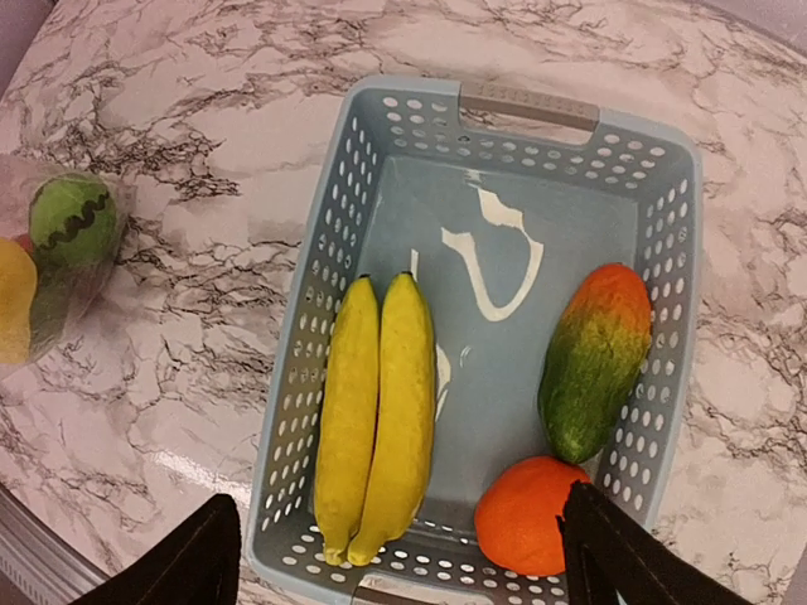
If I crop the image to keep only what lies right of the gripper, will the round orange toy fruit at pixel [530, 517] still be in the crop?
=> yes
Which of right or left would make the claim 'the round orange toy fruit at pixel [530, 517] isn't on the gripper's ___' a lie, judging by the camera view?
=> right
